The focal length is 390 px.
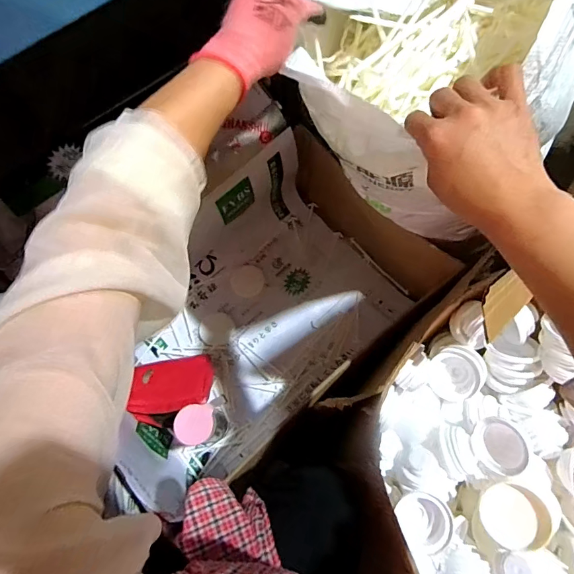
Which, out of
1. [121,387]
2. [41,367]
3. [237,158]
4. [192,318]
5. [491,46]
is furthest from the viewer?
[192,318]

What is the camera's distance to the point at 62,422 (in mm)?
214

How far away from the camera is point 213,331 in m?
0.908

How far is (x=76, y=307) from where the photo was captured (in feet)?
0.823

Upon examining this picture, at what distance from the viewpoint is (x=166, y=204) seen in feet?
1.049

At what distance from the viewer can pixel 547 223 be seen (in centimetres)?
24.8

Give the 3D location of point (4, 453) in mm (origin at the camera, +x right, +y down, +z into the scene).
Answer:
(-135, 80, 186)

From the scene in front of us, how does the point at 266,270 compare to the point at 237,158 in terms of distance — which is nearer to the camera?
the point at 237,158

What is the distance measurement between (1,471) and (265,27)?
1.302 feet

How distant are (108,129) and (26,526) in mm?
286

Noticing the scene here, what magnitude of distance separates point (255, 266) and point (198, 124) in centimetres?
62.1

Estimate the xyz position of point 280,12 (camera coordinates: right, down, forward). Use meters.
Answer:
(-0.006, -0.264, 0.375)

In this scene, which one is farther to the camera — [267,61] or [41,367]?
[267,61]

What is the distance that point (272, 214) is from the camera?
3.142 feet

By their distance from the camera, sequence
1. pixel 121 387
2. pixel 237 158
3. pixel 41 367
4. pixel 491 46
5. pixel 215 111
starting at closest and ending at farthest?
pixel 41 367
pixel 121 387
pixel 215 111
pixel 491 46
pixel 237 158

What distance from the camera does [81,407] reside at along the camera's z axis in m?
0.226

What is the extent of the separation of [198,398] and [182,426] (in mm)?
123

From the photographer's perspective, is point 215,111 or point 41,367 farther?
point 215,111

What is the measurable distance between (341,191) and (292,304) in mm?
303

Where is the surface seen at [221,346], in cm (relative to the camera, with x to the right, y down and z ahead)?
(-15.0, 13.6, 89.8)

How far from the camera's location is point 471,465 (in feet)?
1.774

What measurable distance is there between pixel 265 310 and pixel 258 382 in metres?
0.169

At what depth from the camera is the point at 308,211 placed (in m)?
0.996
